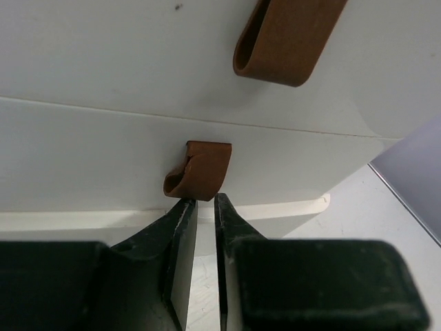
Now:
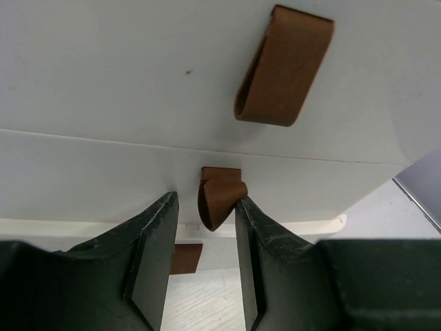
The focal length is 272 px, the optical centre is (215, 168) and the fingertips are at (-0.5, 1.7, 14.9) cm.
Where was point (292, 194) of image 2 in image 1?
[281, 172]
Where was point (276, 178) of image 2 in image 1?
[267, 154]
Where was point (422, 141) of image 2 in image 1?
[418, 111]
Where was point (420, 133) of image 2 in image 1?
[419, 102]
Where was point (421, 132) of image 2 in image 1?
[420, 101]
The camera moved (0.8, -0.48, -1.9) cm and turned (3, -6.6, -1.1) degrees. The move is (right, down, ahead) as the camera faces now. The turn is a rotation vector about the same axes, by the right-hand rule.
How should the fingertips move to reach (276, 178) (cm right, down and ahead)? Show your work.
Match in image 1: (267, 154)
Lens distortion: small
Without the rotation = (267, 154) rotated by (-3, 6.6, 1.1) degrees = (300, 169)
Disparity in x = 300 − 276 = 24 px
Pixels from centre = 300 − 215 = 85 px
Depth = (focal length × move right − pixels from centre × move ahead) ÷ disparity = (272 × 0.8 − 85 × (-1.9)) ÷ 24 = (217.6 − (-161.5)) ÷ 24 = 379.1 ÷ 24 = 15.8 cm
Right of the camera = (x − centre x) × depth ÷ focal length = (276 − 215) × 15.8 ÷ 272 = 3.5 cm
Down from the camera = (y − centre y) × depth ÷ focal length = (178 − 168) × 15.8 ÷ 272 = 0.6 cm
From the fingertips = (right, down, depth) − fingertips = (3.5, 0.6, 15.8) − (-0.5, 1.7, 14.9) = (4.0, -1.1, 0.9) cm
Between the fingers? maybe
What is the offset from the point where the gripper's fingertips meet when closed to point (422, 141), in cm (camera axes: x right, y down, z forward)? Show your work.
Match in image 1: (418, 111)
Lens distortion: small
Without the rotation = (418, 111) rotated by (-3, 6.6, 1.1) degrees = (470, 125)
Disparity in x = 470 − 422 = 48 px
Pixels from centre = 470 − 215 = 255 px
Depth = (focal length × move right − pixels from centre × move ahead) ÷ disparity = (272 × 0.8 − 255 × (-1.9)) ÷ 48 = (217.6 − (-484.5)) ÷ 48 = 702.1 ÷ 48 = 14.6 cm
Right of the camera ≈ 11.3 cm
Down from the camera ≈ -1.5 cm
From the fingertips = (right, down, depth) − fingertips = (11.3, -1.5, 14.6) − (-0.5, 1.7, 14.9) = (11.8, -3.2, -0.3) cm
Between the fingers? no
